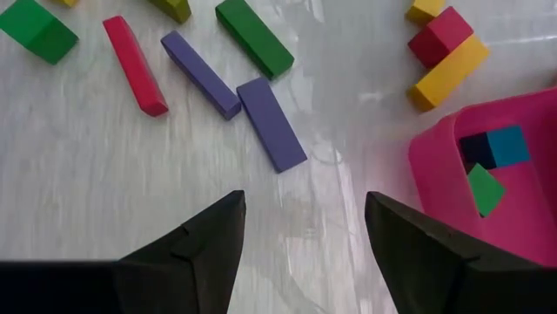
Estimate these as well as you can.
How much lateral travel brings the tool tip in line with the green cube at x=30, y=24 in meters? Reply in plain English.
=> Best guess: 0.191 meters to the left.
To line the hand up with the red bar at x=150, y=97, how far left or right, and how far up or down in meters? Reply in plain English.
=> It needs 0.105 meters to the left and 0.024 meters up.
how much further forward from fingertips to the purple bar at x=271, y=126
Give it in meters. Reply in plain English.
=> That'd be 0.123 meters.
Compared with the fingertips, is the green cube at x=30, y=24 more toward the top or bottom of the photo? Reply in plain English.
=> The green cube at x=30, y=24 is closer to the top edge than the fingertips.
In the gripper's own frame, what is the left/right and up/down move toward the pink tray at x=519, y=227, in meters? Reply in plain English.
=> The alignment correction needed for the pink tray at x=519, y=227 in the gripper frame is 0.196 meters to the right and 0.085 meters down.
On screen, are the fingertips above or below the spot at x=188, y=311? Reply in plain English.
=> The fingertips appear above the spot at x=188, y=311 in the frame.
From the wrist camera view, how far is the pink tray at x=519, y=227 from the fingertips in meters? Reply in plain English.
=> Something like 0.241 meters.
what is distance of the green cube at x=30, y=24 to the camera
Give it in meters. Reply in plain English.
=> Its depth is about 0.207 meters.
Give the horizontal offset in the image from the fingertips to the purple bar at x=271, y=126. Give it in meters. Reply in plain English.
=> 0.016 meters to the left or so.
